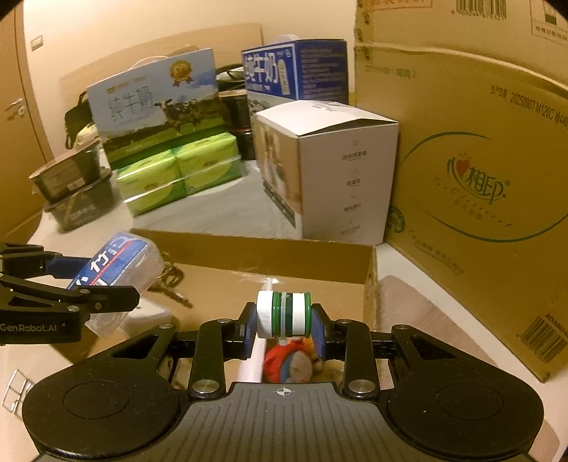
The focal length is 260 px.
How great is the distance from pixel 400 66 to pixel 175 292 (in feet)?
1.26

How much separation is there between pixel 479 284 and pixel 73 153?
74.3 centimetres

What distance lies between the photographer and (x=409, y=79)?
21.9 cm

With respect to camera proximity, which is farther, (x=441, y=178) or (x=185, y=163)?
(x=185, y=163)

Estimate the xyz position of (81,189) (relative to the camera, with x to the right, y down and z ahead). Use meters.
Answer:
(-0.464, -0.130, 0.468)

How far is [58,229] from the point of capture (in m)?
0.50

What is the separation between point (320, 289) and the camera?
1.044 feet

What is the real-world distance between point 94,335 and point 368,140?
1.343 feet

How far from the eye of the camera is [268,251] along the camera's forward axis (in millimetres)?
312

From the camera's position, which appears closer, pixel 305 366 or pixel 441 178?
pixel 305 366

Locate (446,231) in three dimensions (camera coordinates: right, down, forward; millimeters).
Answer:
(185, -17, 264)

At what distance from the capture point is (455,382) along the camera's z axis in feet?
0.17

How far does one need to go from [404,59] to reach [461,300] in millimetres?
288

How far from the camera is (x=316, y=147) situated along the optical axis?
23.9 centimetres

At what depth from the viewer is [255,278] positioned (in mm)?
339

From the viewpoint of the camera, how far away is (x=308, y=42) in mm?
281

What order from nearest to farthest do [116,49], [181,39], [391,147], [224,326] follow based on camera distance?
[224,326], [391,147], [116,49], [181,39]

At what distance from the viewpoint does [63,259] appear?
0.523 ft

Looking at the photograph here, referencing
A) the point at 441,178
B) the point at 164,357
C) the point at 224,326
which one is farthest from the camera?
the point at 441,178

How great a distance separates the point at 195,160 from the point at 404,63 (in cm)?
41.5

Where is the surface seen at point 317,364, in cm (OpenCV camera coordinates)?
(3.1, 11.2, 23.3)

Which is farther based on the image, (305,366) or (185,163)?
(185,163)

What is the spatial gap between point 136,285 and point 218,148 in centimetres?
40.1
